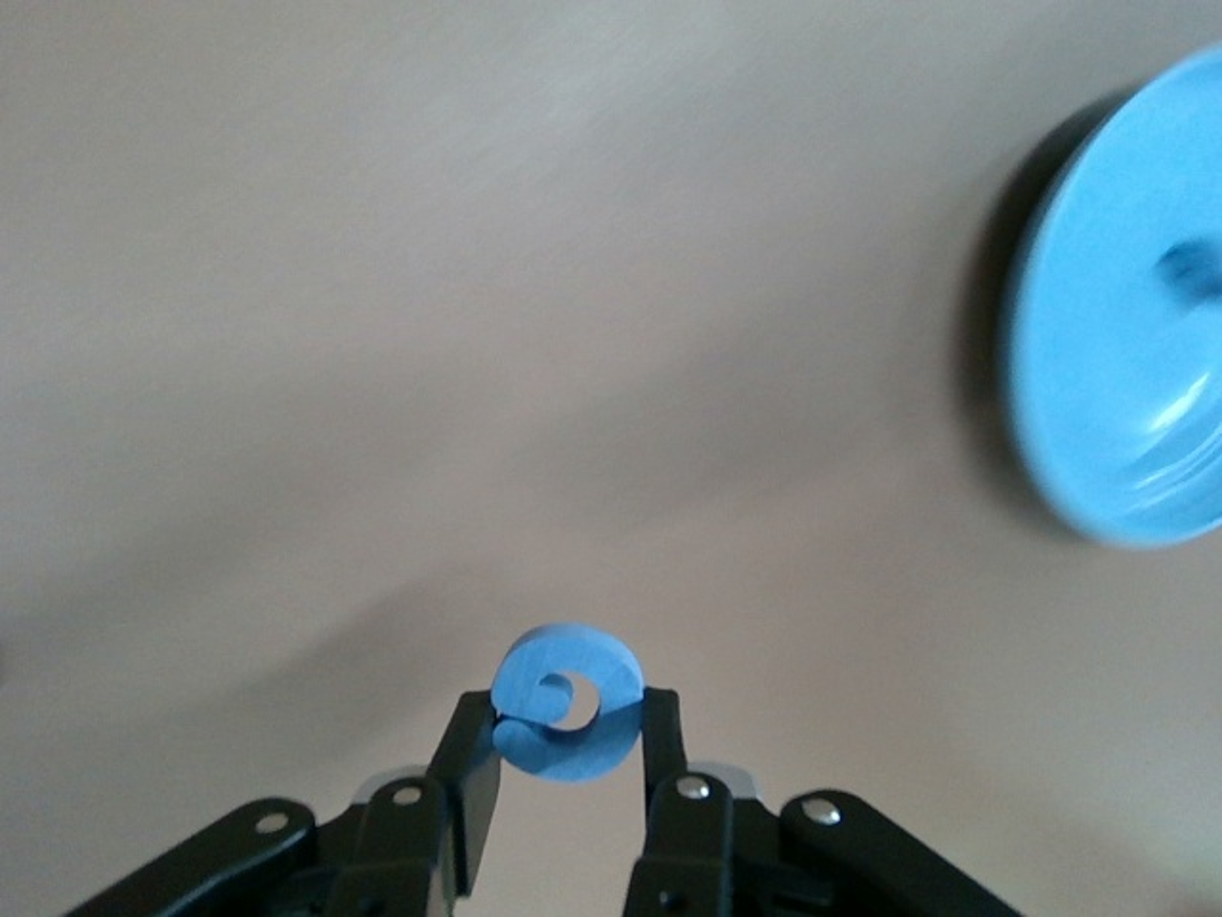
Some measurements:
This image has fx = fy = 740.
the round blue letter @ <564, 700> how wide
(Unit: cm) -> Roughly 3.1 cm
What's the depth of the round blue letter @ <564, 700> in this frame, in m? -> Roughly 0.149 m
